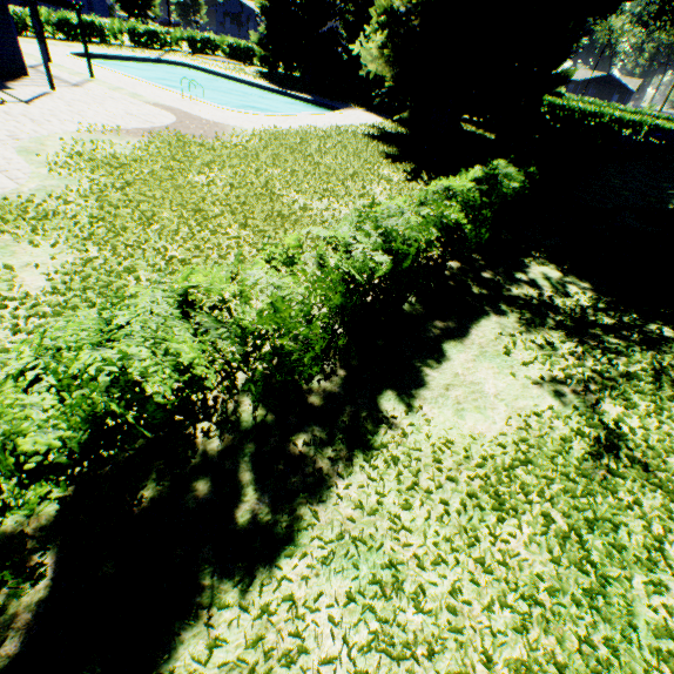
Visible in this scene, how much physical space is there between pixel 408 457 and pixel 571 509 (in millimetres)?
1694

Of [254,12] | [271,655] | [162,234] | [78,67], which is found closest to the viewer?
[271,655]

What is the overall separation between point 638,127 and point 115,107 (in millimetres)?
57414

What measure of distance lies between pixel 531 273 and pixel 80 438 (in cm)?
956

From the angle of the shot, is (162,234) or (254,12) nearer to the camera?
(162,234)

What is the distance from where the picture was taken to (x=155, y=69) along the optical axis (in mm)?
32557

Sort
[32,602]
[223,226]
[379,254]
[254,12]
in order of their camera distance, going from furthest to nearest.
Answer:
[254,12]
[223,226]
[379,254]
[32,602]

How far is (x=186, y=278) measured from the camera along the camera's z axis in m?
3.84

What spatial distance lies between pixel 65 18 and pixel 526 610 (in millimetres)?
48258

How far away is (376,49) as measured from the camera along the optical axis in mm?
20215

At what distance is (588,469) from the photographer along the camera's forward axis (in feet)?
14.2

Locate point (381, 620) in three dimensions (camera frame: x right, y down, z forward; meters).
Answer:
(0.35, 2.25, 3.02)

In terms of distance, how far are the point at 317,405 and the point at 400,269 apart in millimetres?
2579

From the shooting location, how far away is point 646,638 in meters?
3.04

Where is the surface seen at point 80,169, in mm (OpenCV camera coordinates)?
(-6914, -4531, 10203)

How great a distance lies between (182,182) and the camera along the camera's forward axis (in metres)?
10.5

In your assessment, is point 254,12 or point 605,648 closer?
point 605,648

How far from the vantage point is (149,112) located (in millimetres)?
16664

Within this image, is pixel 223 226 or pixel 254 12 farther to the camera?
pixel 254 12

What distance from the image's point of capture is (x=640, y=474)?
426 centimetres

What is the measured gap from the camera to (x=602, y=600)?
3238mm

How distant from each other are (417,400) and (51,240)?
7.46 meters

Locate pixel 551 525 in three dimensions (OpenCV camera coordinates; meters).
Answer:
(2.15, 1.88, 3.75)
